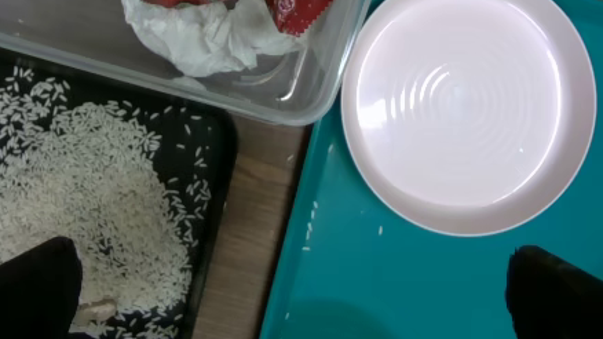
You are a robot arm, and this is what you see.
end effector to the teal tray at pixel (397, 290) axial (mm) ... 163
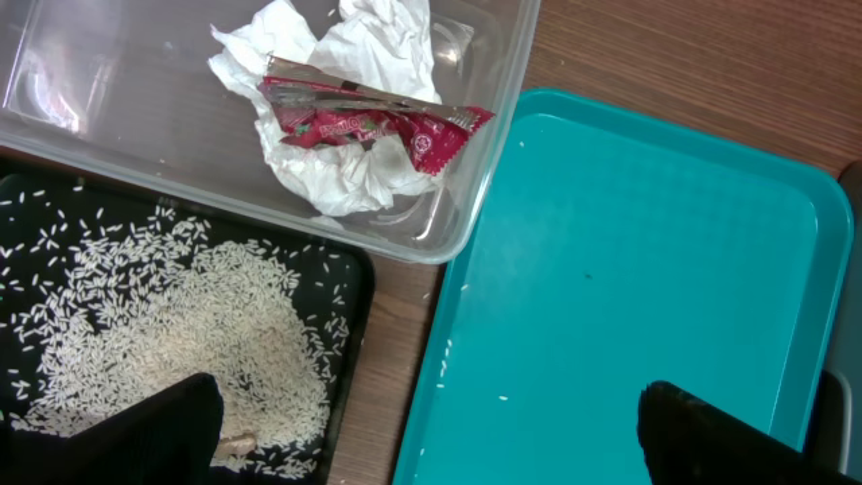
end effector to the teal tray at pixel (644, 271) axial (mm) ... 222
